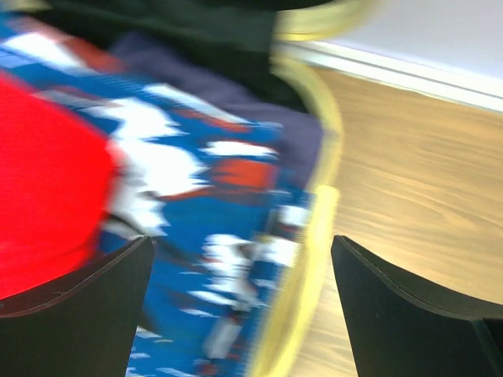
[request] From the camera, how far is the blue patterned garment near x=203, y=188 (inches)? Number only.
[reply] 8.6
[request] Check whether the end effector's approach axis comes within 0.9 in of the blue patterned garment. True or false?
[reply] False
